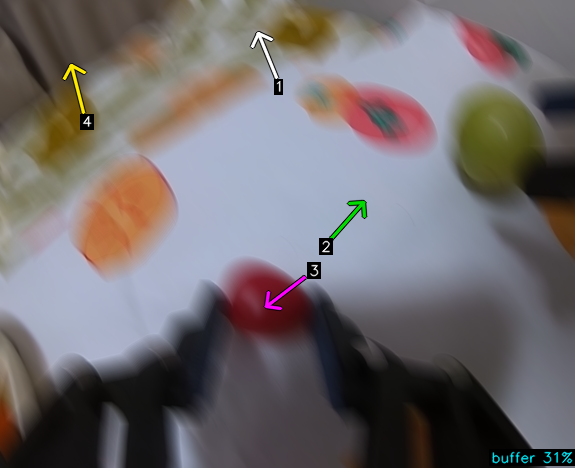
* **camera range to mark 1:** 65 cm
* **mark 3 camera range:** 11 cm
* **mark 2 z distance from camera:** 15 cm
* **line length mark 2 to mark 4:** 121 cm
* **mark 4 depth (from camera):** 73 cm
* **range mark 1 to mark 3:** 79 cm
